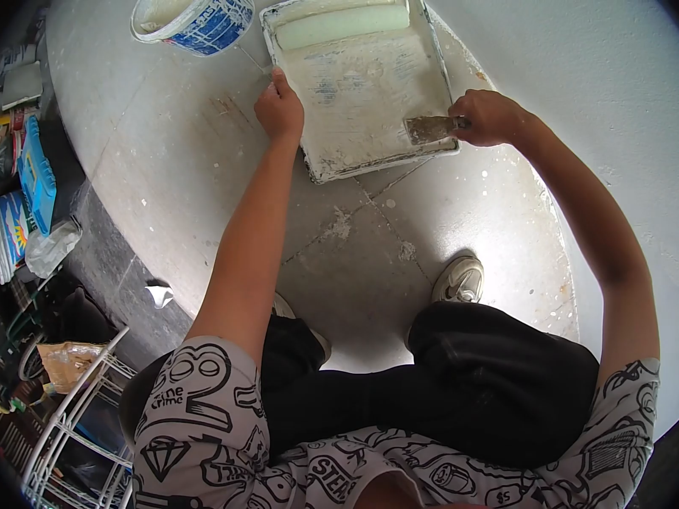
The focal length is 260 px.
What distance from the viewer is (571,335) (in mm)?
629

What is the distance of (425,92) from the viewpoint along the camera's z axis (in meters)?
0.385

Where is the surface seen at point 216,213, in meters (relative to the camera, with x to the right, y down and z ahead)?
(-0.277, -0.093, 0.537)

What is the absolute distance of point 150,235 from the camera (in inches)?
22.65

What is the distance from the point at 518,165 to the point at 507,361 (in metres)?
0.449

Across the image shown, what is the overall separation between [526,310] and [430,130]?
558 mm

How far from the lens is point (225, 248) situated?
28.4cm

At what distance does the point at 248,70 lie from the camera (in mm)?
401

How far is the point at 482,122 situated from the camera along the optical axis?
283 millimetres

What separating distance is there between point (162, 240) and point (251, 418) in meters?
0.586

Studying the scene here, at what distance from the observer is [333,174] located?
459mm

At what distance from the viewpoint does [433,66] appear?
0.360 meters

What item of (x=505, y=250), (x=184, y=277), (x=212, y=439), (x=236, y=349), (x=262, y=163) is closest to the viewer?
(x=212, y=439)

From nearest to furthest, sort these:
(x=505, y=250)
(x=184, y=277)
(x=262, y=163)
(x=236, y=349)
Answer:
(x=236, y=349)
(x=262, y=163)
(x=505, y=250)
(x=184, y=277)

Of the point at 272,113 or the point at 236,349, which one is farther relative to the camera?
the point at 272,113

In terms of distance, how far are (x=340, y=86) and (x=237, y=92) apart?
0.213 metres

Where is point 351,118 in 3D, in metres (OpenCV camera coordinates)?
(0.020, -0.241, 0.417)

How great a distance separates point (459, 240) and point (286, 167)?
15.06 inches

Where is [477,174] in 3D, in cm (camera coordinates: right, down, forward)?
(27.9, -16.3, 45.7)

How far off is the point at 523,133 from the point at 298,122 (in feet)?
1.057

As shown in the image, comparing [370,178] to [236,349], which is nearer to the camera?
[236,349]

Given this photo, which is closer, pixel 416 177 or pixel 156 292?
pixel 416 177

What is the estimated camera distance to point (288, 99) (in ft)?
1.144
